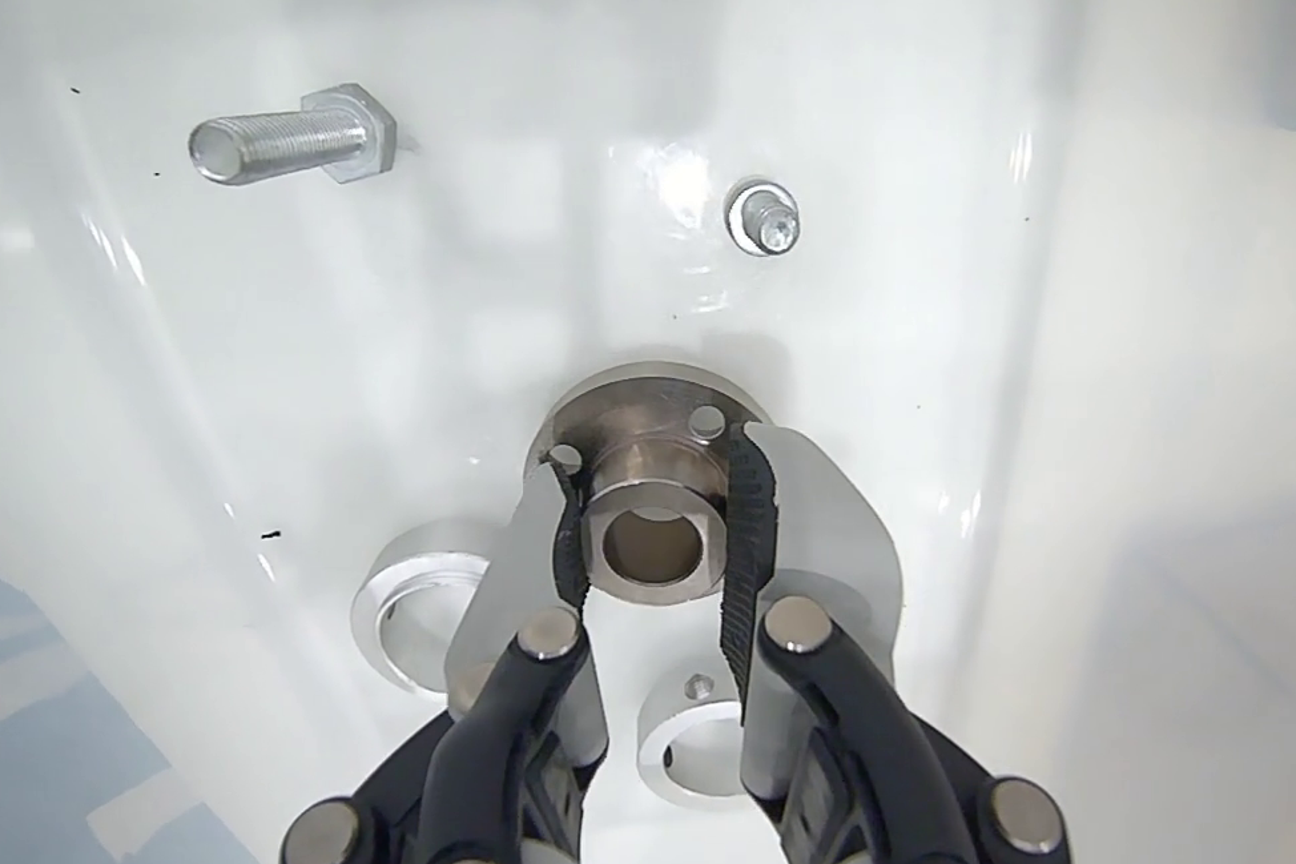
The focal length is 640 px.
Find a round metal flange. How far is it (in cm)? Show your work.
Location: (643, 437)
Edges: (605, 592), (665, 363)
Apparent size = sqrt((665 - 605)^2 + (592 - 363)^2) = 237 px
Real size ≈ 4.9 cm
Distance = focal length * real size / apparent size = 640 * 4.9 / 237 = 13.2 cm
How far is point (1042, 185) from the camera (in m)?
0.118
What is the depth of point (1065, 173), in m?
0.118
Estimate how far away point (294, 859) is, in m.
0.067
